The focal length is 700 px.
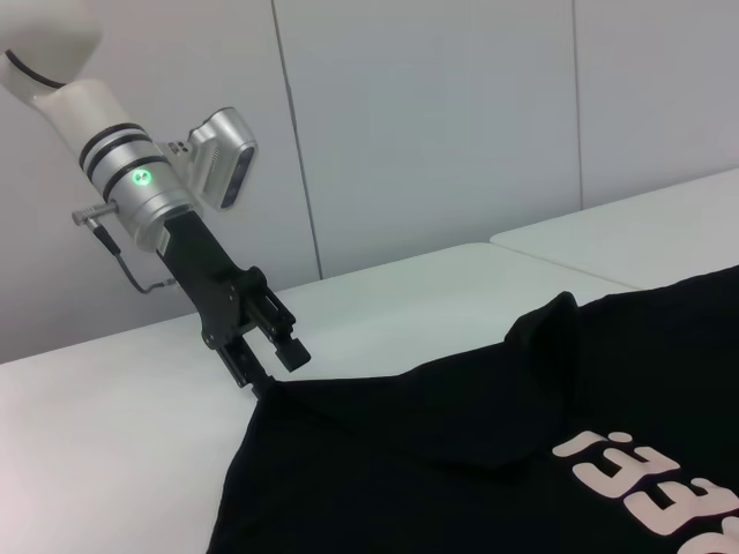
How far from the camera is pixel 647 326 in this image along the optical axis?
0.576 metres

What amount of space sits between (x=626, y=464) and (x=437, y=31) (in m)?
0.641

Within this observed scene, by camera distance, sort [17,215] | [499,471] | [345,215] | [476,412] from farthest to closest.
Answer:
[345,215] > [17,215] > [476,412] > [499,471]

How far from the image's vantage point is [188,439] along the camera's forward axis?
0.511 meters

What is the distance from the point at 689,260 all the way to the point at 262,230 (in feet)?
1.624

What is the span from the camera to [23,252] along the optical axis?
0.798m

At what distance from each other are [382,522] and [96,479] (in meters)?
0.213

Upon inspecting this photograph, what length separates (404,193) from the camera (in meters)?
0.932

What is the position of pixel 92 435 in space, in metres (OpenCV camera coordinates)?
(-0.216, 0.120, 0.538)

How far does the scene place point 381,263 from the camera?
0.947 meters

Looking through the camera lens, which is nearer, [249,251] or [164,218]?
[164,218]

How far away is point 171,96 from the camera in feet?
2.662

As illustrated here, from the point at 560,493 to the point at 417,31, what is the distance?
652mm

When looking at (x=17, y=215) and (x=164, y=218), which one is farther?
(x=17, y=215)

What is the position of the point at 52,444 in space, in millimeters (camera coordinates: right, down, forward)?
(-244, 125, 533)

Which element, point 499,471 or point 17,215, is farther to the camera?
point 17,215

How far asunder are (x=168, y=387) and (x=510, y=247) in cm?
45.0

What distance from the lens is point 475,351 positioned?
55.9cm

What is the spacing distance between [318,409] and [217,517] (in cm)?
12.2

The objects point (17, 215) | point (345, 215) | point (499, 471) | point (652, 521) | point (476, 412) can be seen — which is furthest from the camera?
point (345, 215)

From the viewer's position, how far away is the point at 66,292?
824mm

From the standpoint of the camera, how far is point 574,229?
35.48 inches

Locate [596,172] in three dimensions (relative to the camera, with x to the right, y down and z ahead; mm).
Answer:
(316, -153, 1011)
